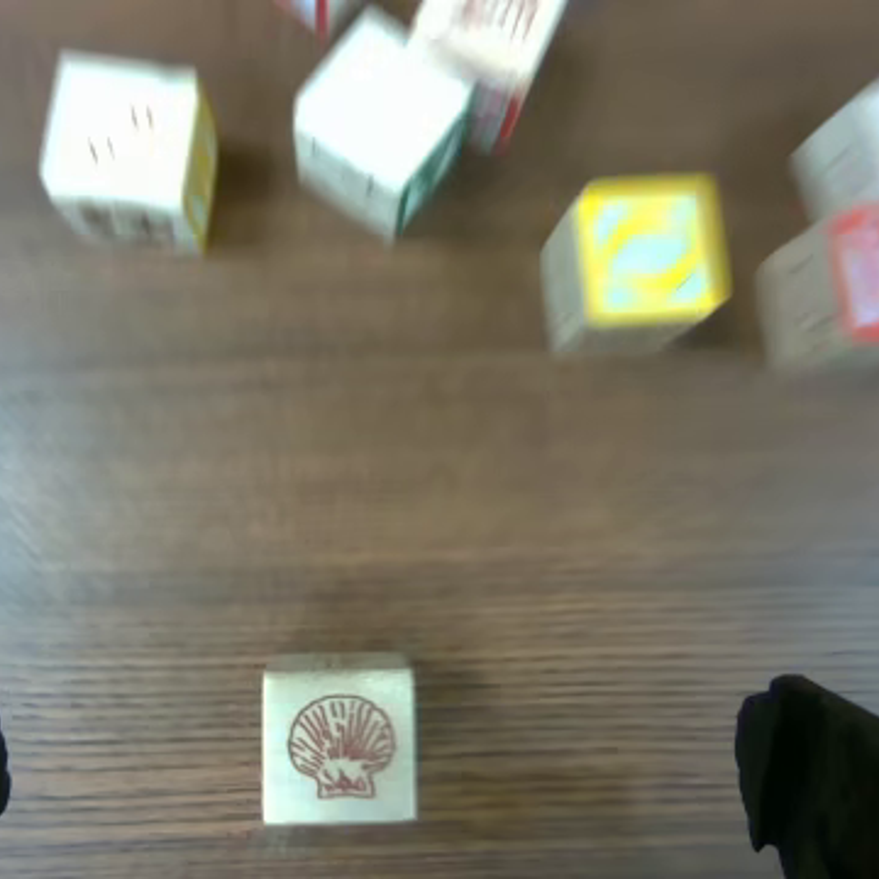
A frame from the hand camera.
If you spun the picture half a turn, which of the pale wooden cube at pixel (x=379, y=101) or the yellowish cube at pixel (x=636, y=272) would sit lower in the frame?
the pale wooden cube
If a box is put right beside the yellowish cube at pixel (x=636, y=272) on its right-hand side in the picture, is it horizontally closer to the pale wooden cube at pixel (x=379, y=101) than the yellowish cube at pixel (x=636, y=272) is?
no
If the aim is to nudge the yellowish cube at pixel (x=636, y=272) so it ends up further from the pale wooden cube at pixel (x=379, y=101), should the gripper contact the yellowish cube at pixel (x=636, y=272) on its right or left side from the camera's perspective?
left
